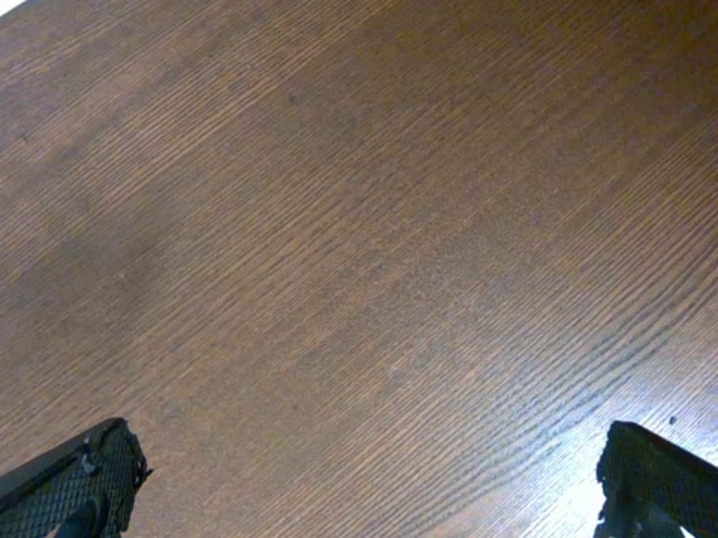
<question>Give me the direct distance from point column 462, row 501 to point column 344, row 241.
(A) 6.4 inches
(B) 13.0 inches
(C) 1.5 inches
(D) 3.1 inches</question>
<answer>(A)</answer>
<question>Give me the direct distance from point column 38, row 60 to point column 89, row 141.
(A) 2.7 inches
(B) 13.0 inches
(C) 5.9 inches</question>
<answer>(A)</answer>
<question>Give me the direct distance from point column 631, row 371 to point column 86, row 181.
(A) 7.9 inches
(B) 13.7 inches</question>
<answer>(B)</answer>
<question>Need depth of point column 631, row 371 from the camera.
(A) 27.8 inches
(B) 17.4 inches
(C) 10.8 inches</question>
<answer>(C)</answer>
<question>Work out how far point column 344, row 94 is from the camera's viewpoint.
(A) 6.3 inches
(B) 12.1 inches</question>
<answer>(B)</answer>
